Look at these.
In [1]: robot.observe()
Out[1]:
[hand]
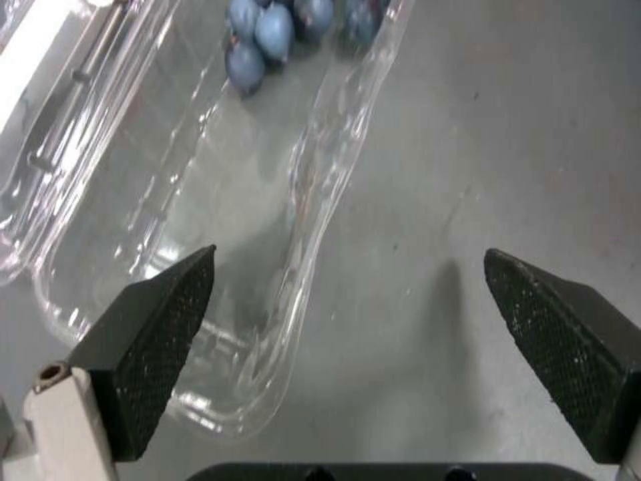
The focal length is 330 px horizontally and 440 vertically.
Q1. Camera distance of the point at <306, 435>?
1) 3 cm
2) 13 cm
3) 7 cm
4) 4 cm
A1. 2

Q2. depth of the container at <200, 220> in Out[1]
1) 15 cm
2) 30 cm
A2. 1

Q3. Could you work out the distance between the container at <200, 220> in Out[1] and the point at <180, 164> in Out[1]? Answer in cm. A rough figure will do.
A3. 3 cm

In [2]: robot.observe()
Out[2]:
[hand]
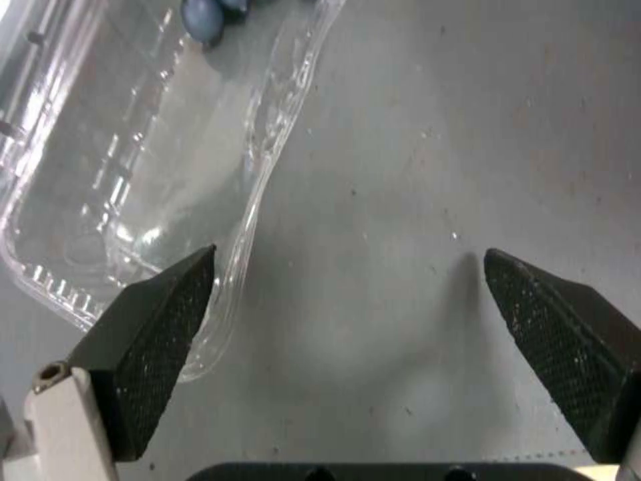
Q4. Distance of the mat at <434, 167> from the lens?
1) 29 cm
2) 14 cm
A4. 2

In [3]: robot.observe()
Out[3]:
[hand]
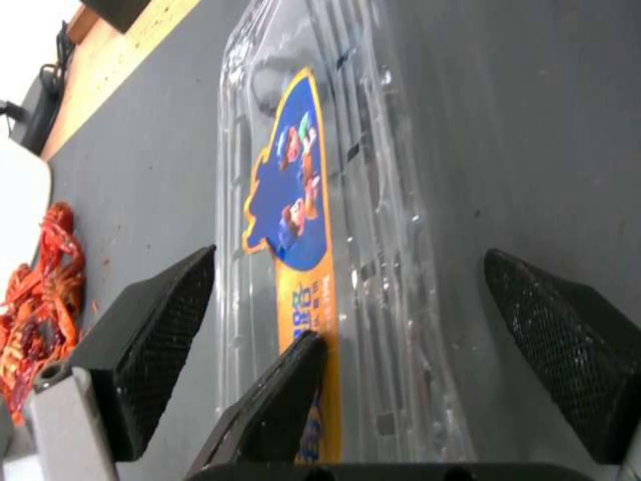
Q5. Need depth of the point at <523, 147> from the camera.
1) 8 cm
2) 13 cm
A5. 2

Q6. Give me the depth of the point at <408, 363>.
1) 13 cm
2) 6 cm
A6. 1

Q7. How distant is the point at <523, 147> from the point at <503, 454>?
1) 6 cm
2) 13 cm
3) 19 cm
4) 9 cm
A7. 4

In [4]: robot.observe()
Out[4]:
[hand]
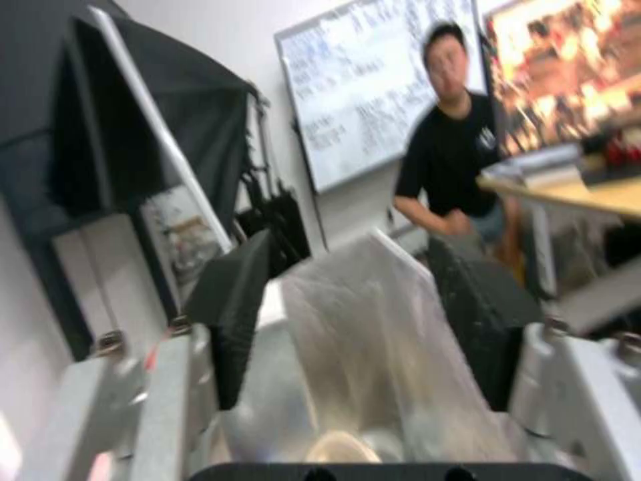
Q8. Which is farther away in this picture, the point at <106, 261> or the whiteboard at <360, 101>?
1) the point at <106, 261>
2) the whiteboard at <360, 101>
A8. 2

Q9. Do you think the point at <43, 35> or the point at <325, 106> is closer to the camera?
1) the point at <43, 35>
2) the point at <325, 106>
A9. 1

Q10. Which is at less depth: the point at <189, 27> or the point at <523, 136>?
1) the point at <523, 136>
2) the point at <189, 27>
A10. 1

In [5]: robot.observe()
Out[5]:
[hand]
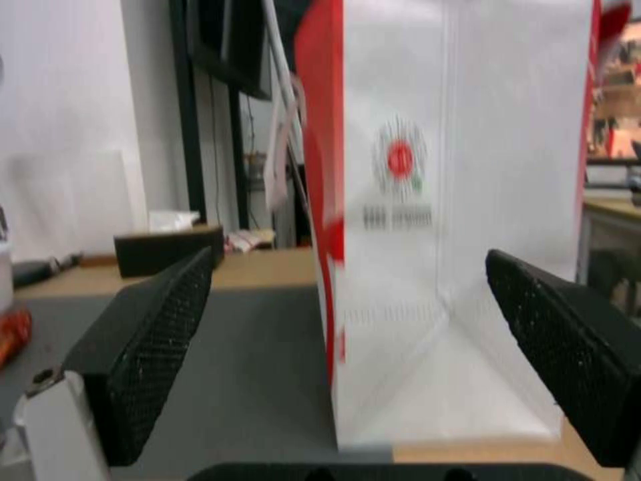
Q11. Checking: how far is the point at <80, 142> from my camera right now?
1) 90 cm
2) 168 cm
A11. 1

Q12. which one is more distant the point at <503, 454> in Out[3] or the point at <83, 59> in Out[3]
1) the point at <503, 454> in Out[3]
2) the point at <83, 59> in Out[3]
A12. 2

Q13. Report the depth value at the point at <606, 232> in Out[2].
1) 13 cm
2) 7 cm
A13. 1

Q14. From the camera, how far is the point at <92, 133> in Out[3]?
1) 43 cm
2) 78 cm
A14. 1

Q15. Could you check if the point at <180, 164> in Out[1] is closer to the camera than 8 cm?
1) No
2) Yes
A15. 1

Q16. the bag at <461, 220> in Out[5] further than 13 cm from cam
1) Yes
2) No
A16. 1

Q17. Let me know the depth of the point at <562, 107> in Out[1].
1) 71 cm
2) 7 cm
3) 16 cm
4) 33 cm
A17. 3

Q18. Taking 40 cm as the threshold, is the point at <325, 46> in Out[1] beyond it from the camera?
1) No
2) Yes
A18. 1

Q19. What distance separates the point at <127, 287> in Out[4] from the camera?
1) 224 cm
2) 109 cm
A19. 2

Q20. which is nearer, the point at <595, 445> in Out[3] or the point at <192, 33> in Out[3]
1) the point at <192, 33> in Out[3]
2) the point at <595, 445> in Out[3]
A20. 2

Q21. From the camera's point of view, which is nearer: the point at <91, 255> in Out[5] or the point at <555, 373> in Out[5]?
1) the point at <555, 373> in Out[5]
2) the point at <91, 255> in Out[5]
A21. 1

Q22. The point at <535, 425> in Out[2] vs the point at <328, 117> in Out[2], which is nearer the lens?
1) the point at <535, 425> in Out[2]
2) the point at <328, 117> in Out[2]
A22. 1

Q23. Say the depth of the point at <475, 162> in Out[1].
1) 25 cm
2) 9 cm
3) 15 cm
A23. 3

